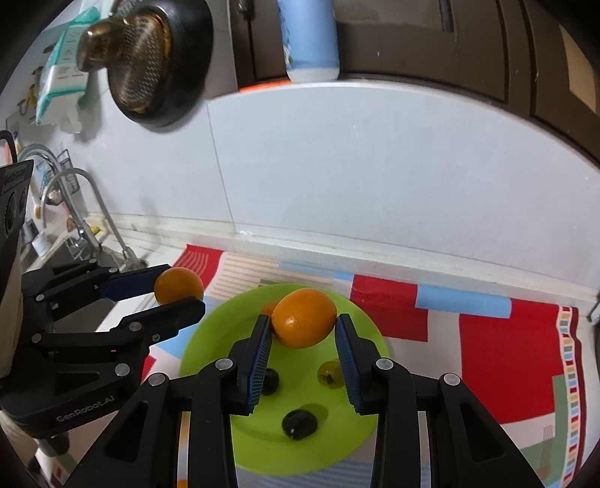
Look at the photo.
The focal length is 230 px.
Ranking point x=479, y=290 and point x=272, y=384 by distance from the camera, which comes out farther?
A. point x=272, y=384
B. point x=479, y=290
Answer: B
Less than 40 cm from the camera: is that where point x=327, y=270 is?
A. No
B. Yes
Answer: B
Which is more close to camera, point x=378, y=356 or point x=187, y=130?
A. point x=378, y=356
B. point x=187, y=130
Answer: A
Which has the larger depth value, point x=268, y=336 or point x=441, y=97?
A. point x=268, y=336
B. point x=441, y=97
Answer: B
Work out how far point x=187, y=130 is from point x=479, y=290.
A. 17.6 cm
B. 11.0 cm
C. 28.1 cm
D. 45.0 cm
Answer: D
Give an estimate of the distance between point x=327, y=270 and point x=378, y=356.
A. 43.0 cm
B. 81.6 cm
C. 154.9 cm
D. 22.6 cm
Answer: D
